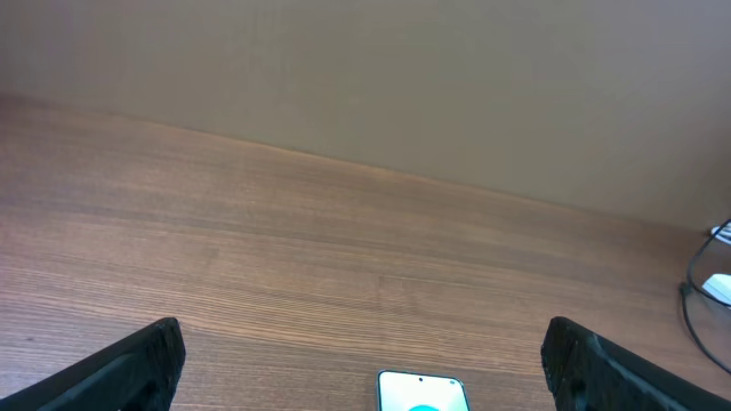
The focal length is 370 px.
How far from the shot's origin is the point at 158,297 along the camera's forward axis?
0.980 ft

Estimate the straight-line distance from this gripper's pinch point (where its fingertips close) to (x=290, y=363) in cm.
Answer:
20.8

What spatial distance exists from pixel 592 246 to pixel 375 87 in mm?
417

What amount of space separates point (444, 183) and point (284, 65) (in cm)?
32.1

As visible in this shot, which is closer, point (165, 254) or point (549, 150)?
point (165, 254)

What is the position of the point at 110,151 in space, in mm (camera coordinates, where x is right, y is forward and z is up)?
(-330, 472, 71)

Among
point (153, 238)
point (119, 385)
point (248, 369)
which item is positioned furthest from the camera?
point (153, 238)

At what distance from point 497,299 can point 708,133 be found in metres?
0.55

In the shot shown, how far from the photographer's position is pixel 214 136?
58.2 centimetres

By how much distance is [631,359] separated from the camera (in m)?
0.07

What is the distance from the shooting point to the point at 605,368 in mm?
72

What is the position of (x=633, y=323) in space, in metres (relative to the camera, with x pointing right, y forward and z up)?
(0.310, 0.425, -0.136)

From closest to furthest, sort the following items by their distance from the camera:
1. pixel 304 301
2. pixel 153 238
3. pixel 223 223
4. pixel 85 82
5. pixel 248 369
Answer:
pixel 248 369 < pixel 304 301 < pixel 153 238 < pixel 223 223 < pixel 85 82

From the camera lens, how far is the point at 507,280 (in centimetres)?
43.8

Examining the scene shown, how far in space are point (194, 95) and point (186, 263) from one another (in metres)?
0.33

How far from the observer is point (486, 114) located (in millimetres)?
598

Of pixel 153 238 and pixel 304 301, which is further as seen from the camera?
pixel 153 238

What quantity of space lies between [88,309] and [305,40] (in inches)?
16.67

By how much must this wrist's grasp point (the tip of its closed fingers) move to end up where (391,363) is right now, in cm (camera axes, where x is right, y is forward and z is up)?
(2.1, 20.4, -9.4)

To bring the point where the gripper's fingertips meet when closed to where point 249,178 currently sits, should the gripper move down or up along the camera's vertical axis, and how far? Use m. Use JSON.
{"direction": "up", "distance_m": 0.071}

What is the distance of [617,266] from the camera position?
21.12 inches

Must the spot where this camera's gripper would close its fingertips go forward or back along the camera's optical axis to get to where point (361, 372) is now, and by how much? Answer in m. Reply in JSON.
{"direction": "forward", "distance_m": 0.190}

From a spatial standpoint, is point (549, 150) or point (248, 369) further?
point (549, 150)

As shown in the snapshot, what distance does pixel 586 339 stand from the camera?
0.259ft

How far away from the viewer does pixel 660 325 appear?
0.43m

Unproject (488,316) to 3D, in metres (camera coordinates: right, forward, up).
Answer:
(0.124, 0.376, -0.112)

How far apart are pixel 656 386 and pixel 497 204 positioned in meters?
0.58
